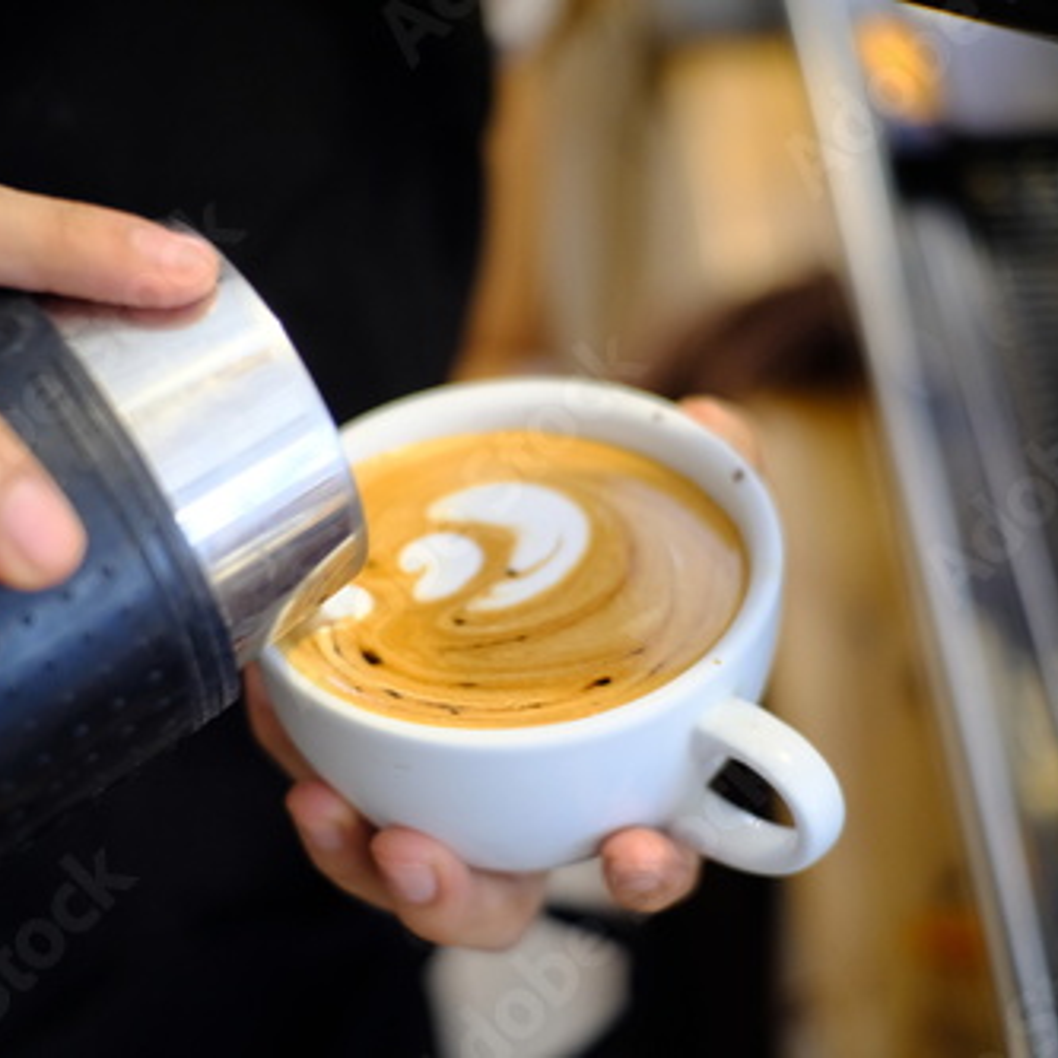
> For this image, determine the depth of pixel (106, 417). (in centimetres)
The camera is 40.8 cm from pixel (106, 417).
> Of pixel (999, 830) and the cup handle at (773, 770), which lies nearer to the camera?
The cup handle at (773, 770) is the nearer one.
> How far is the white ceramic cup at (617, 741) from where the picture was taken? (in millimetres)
Estimated at 450 mm.
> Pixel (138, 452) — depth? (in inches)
16.1 in from the camera.
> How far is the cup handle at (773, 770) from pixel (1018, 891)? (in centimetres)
Estimated: 11.6 cm.
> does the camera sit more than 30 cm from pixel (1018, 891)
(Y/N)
Y
